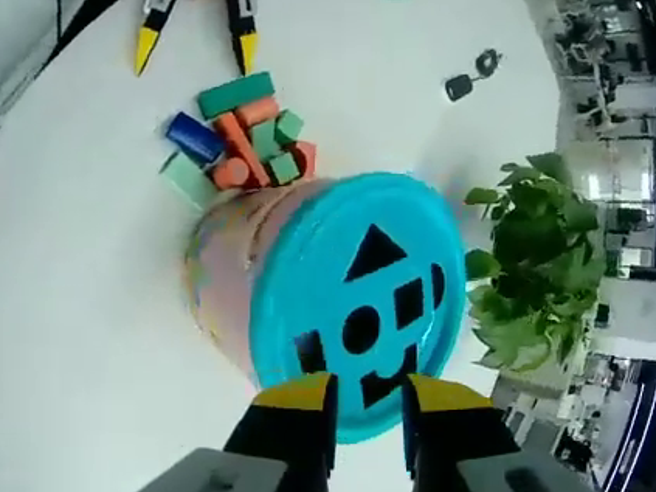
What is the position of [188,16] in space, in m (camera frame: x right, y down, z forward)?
(-0.169, -0.259, 0.281)

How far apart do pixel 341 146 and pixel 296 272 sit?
300 millimetres

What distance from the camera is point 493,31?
0.736 meters

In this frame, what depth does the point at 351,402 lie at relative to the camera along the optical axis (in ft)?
0.700

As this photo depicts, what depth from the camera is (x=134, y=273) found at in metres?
0.287

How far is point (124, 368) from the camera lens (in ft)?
0.917

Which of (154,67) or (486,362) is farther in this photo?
(486,362)

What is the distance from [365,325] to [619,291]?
238.94 inches

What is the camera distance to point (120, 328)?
0.278 meters

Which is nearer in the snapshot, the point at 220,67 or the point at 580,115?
the point at 220,67

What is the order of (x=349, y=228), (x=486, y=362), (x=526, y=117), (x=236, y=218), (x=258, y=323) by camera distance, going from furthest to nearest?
(x=526, y=117)
(x=486, y=362)
(x=236, y=218)
(x=349, y=228)
(x=258, y=323)

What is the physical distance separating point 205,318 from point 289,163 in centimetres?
19.1

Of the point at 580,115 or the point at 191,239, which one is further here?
the point at 580,115

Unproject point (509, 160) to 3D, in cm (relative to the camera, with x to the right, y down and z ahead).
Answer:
(49.8, -23.4, 77.7)

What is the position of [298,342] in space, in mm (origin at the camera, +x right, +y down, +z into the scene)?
(-18, 56, 183)

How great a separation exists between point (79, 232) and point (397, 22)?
0.583m

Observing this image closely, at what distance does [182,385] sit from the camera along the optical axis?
0.319 metres

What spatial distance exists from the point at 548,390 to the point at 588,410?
288.0 cm

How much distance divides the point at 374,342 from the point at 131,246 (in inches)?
9.71

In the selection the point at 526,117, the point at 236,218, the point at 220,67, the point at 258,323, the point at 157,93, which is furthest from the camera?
the point at 526,117

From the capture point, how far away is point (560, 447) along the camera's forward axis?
5.451ft

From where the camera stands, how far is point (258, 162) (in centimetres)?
32.9

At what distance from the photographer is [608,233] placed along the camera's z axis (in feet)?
13.867
